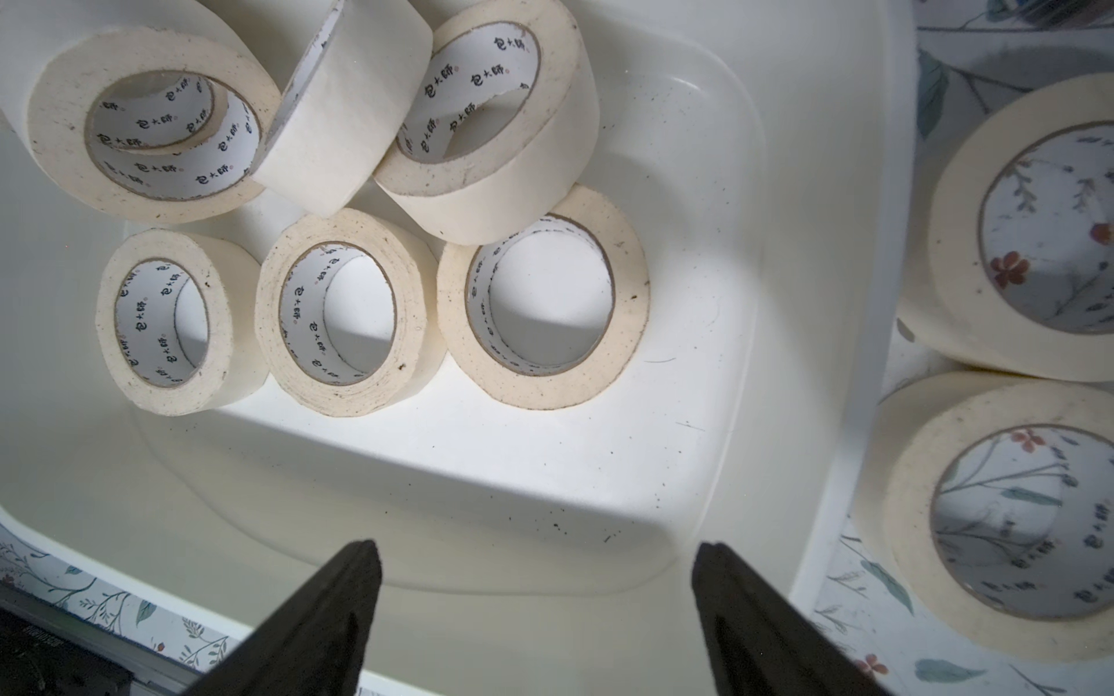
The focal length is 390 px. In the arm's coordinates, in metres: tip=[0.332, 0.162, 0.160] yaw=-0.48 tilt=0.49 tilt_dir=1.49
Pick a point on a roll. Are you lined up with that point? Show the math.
Roll: at (164, 267)
Going straight down, the gripper lands at: (593, 427)
Offset right in the picture ≈ -0.301 m
Offset up in the picture ≈ 0.096 m
Picture right, in the arm's axes = (cos(yaw), sin(yaw)) = (cos(-0.48), sin(-0.48)) = (0.887, -0.462)
Picture up, in the arm's axes = (-sin(yaw), cos(yaw)) = (0.462, 0.887)
Move = offset right × picture right + offset up × picture up = -0.301 × (0.887, -0.462) + 0.096 × (0.462, 0.887) = (-0.223, 0.224) m
New position = tip + move = (0.332, 0.162) + (-0.223, 0.224) = (0.109, 0.386) m
Distance to move = √((-0.223)² + 0.224²) = 0.316 m
Lined up (within 0.02 m)? 0.316 ≥ 0.02, so no
